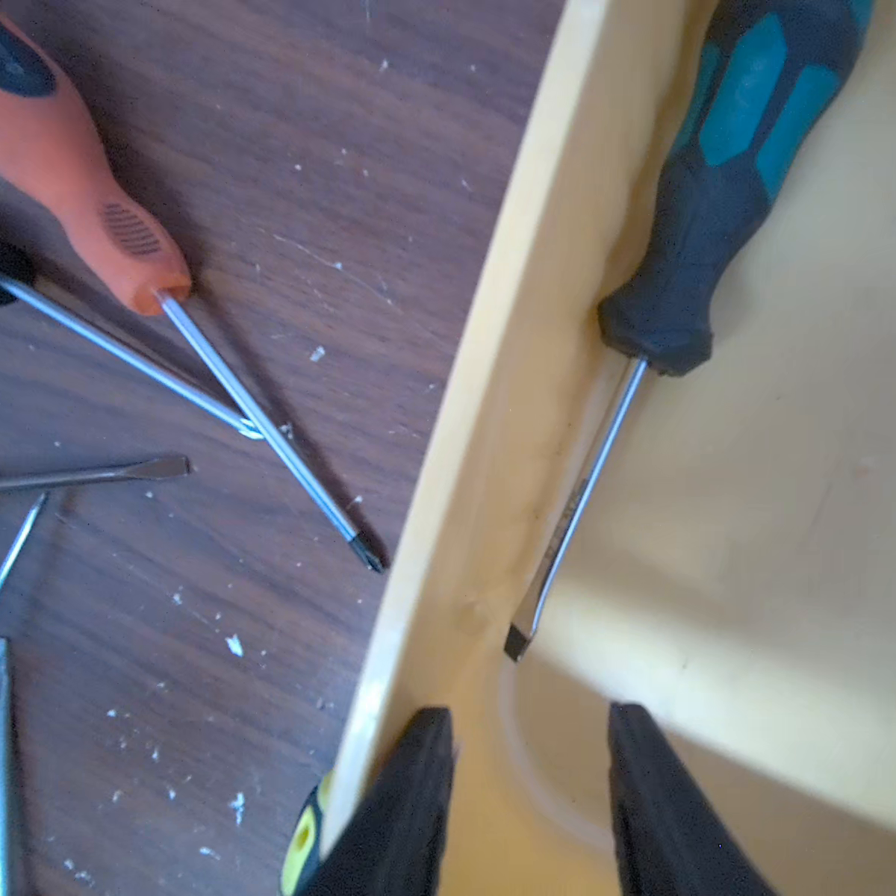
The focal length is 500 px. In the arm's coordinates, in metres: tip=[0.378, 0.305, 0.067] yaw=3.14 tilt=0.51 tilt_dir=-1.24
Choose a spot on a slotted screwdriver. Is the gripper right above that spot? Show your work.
Slotted screwdriver: at (781, 48)
Going straight down, the gripper lands at: (557, 656)
Offset right in the picture ≈ 0.047 m
Offset up in the picture ≈ 0.125 m
Picture right, in the arm's axes = (cos(yaw), sin(yaw)) = (cos(3.14), sin(3.14)) = (-1.000, 0.002)
Picture up, in the arm's axes = (-sin(yaw), cos(yaw)) = (-0.002, -1.000)
Move = offset right · picture right + offset up · picture up = 0.047 · (-1.000, 0.002) + 0.125 · (-0.002, -1.000) = (-0.047, -0.125) m
Goal = tip + move = (0.378, 0.305) + (-0.047, -0.125) = (0.331, 0.180) m
Length of the move = √((-0.047)² + (-0.125)²) = 0.134 m
Lined up (within 0.02 m)? 0.134 ≥ 0.02, so no
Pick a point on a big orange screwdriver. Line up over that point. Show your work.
Big orange screwdriver: at (15, 104)
Going straight down, the gripper lands at: (557, 656)
Offset right in the picture ≈ -0.142 m
Offset up in the picture ≈ 0.137 m
Picture right, in the arm's axes = (cos(yaw), sin(yaw)) = (cos(3.14), sin(3.14)) = (-1.000, 0.002)
Picture up, in the arm's axes = (-sin(yaw), cos(yaw)) = (-0.002, -1.000)
Move = offset right · picture right + offset up · picture up = -0.142 · (-1.000, 0.002) + 0.137 · (-0.002, -1.000) = (0.142, -0.137) m
Goal = tip + move = (0.378, 0.305) + (0.142, -0.137) = (0.520, 0.168) m
Length of the move = √(0.142² + (-0.137)²) = 0.197 m
Lined up before moving (within 0.02 m)? 0.197 ≥ 0.02, so no
